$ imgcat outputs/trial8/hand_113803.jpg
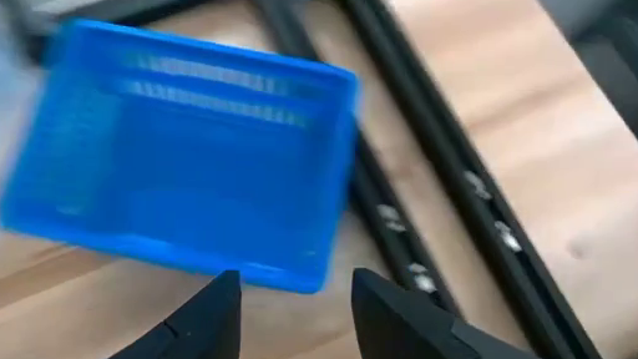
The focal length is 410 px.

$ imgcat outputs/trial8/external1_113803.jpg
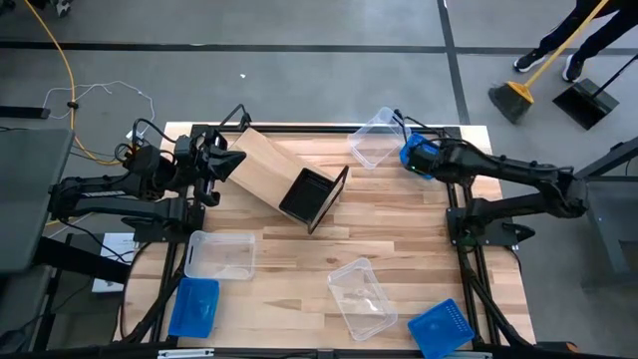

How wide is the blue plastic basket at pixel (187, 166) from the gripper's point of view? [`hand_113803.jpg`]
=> 16.6 cm
